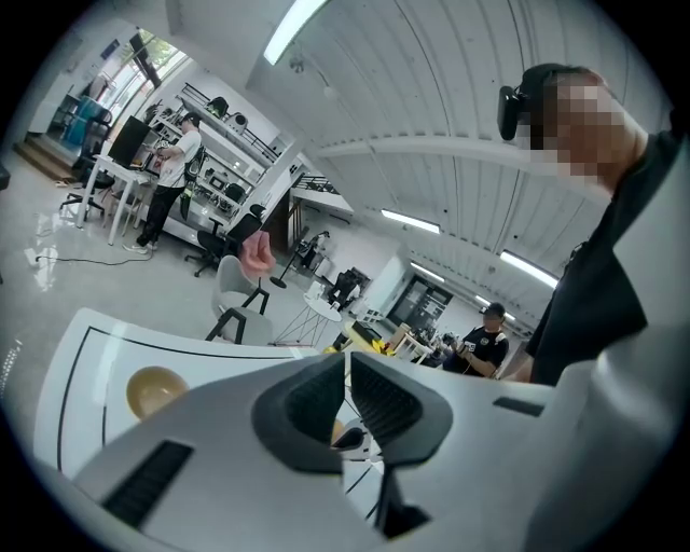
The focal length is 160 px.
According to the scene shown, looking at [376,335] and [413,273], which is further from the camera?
[413,273]

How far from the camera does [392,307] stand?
5196mm

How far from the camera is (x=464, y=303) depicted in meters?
4.500

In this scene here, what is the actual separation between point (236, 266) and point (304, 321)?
1.762 m

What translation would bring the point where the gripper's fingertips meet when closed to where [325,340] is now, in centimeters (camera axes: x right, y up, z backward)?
(-34.0, -98.8, -233.0)

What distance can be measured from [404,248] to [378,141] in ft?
11.054

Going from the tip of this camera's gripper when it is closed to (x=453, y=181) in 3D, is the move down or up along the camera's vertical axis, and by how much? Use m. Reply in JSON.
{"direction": "up", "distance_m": 1.279}

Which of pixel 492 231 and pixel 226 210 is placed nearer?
pixel 492 231

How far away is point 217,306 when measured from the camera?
2.507ft

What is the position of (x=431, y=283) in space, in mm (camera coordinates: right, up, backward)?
(2698, -283, -4778)

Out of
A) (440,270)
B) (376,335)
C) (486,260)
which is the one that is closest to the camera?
(376,335)

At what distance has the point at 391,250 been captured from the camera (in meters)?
4.587

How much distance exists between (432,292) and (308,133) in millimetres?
5227

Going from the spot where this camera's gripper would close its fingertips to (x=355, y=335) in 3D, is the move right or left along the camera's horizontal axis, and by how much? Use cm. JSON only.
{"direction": "right", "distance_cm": 7.3}

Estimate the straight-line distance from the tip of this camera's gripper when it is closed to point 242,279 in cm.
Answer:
129.6

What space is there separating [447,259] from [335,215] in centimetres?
392.1

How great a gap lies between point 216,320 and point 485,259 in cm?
423.9

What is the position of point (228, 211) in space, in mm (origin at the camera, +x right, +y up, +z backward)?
(-4347, 2296, -5007)

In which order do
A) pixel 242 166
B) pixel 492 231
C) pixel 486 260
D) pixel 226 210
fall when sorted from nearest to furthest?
pixel 492 231 → pixel 486 260 → pixel 226 210 → pixel 242 166

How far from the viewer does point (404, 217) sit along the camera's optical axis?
2.636 m

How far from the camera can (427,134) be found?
135.3 centimetres

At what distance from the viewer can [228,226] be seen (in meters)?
2.264

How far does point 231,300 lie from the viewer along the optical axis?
5.918ft

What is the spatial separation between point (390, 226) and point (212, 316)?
4.425 metres

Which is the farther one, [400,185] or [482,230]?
[400,185]

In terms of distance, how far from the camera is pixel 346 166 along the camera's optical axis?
9.874 ft

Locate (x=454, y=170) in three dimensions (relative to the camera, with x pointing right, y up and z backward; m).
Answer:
(1.334, 1.275, -1.588)
